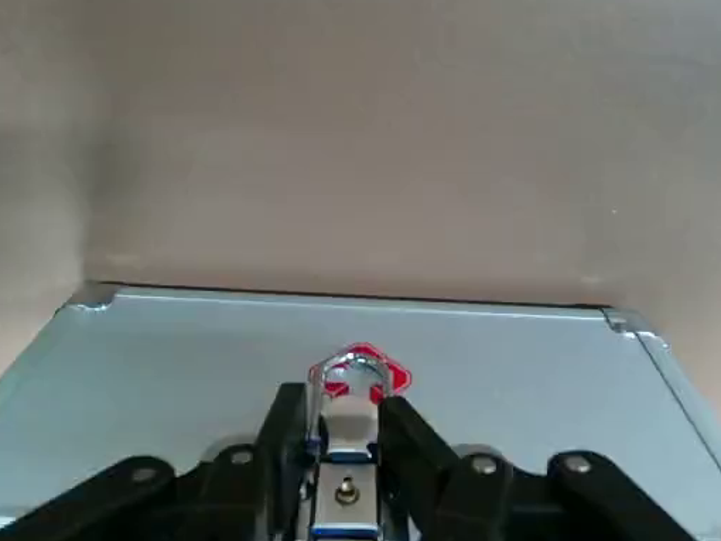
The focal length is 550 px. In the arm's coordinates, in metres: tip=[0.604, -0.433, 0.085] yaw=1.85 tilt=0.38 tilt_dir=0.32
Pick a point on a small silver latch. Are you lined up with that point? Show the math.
Small silver latch: pixel (347, 448)
Going straight down, the gripper lands at: (350, 414)
Offset right in the image ~ -0.001 m
Offset up in the image ~ -0.004 m
Image right, in the arm's axes = (cos(yaw), sin(yaw)) = (cos(1.85), sin(1.85)) = (-0.276, 0.961)
Image up, in the arm's axes = (-sin(yaw), cos(yaw)) = (-0.961, -0.276)
Move = offset right * image right + offset up * image up = -0.001 * (-0.276, 0.961) + (-0.004) * (-0.961, -0.276) = (0.004, 0.000) m
Target = tip + move = (0.604, -0.433) + (0.004, 0.000) = (0.608, -0.433) m
Distance to move = sqrt(0.004**2 + 0.000**2) = 0.004 m
Lined up (within 0.02 m)? 0.004 < 0.02, so yes
